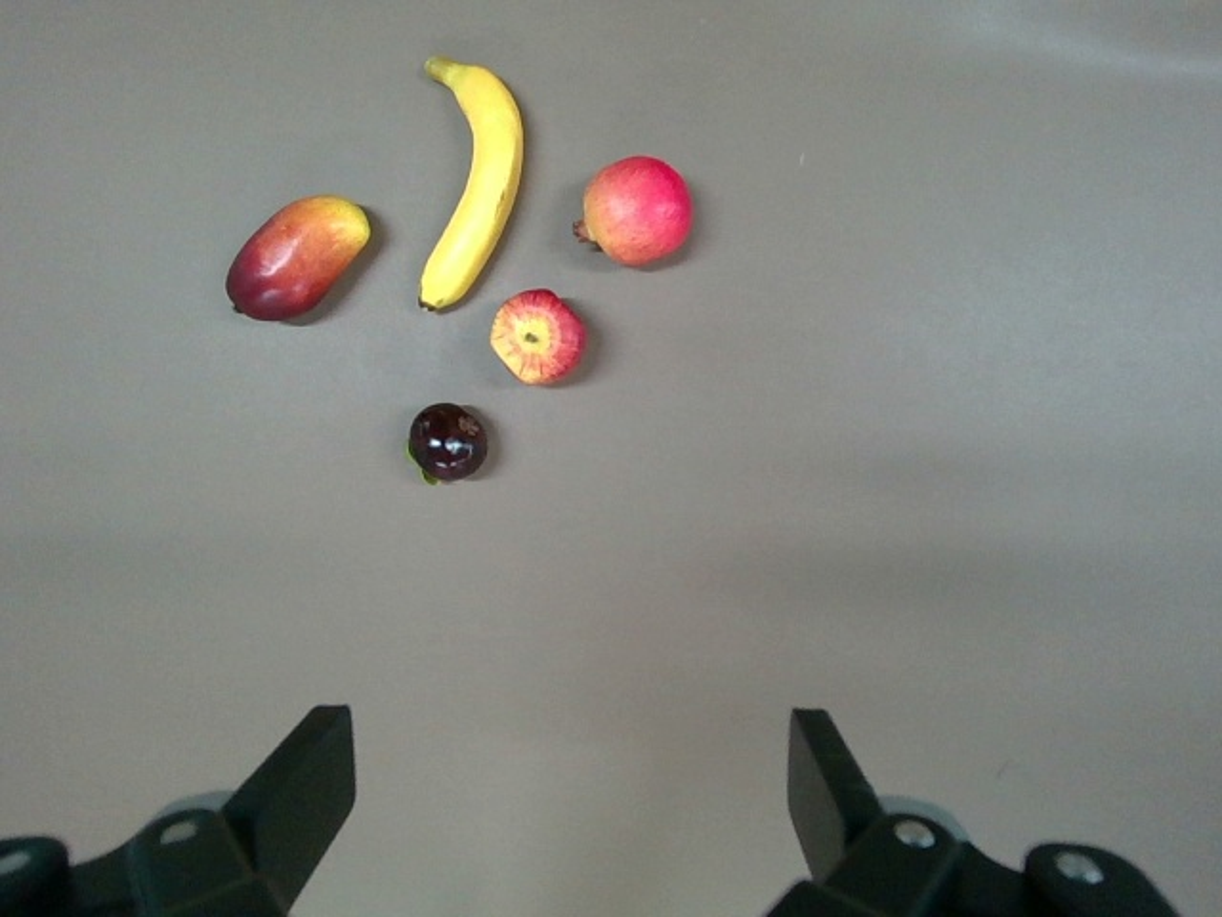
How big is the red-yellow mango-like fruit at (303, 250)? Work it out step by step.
Physical span: about 11.9 cm
Edges: (242, 312), (352, 202)
Span in pixels = sqrt((352 - 242)^2 + (312 - 202)^2) = 156 px
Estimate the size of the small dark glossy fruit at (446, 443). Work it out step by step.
Physical span: about 6.0 cm
Edges: (407, 443), (487, 443)
Span in pixels = 487 - 407 = 80 px
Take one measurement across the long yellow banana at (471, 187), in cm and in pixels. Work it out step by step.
Physical span: about 16.5 cm
Edges: (469, 288), (474, 65)
Span in pixels = sqrt((474 - 469)^2 + (288 - 65)^2) = 223 px
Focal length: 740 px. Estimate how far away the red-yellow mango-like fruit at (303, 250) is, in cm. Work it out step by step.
Distance = focal length * physical span / span in pixels = 740 * 11.9 / 156 = 56.4 cm
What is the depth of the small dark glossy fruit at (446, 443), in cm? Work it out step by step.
Distance = focal length * physical span / span in pixels = 740 * 6.0 / 80 = 55.5 cm
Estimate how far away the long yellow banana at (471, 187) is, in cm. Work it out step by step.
Distance = focal length * physical span / span in pixels = 740 * 16.5 / 223 = 54.8 cm
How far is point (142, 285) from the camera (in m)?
0.608
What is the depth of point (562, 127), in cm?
57.7
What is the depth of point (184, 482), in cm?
62.7
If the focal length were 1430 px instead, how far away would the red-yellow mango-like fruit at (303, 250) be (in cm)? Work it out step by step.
Distance = focal length * physical span / span in pixels = 1430 * 11.9 / 156 = 109.1 cm
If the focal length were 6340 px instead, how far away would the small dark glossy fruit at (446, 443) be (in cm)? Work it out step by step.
Distance = focal length * physical span / span in pixels = 6340 * 6.0 / 80 = 475.5 cm
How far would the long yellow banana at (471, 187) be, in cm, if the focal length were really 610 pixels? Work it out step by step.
Distance = focal length * physical span / span in pixels = 610 * 16.5 / 223 = 45.1 cm
